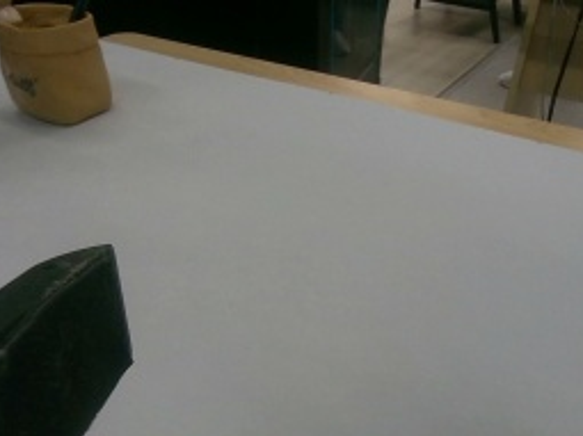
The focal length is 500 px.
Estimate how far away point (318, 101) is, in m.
0.474
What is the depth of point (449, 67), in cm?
273.4
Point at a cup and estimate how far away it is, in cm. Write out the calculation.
Pixel: (56, 62)
Edges: (4, 74), (99, 49)
Span in the image = √((99 − 4)² + (74 − 49)²) = 98 px
Actual span ≈ 7.8 cm
Depth = focal length × actual span / span in the image = 500 × 7.8 / 98 = 39.8 cm
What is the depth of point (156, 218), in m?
0.319
